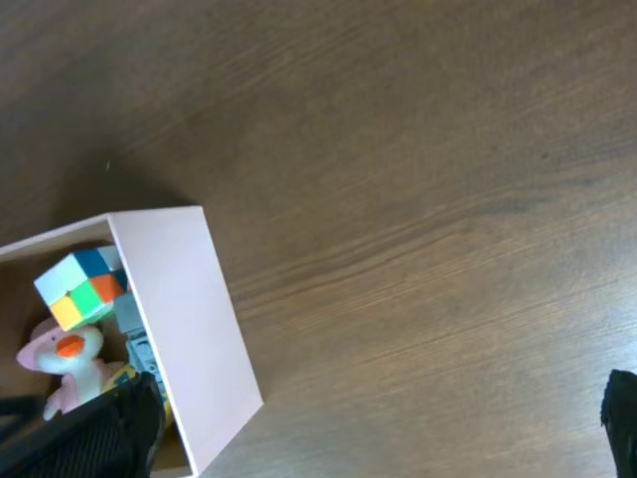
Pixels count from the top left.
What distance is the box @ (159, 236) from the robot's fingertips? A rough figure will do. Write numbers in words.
eleven inches
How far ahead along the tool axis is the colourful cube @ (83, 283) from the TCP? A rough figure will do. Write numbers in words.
nine inches
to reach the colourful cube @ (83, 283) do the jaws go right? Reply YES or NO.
NO
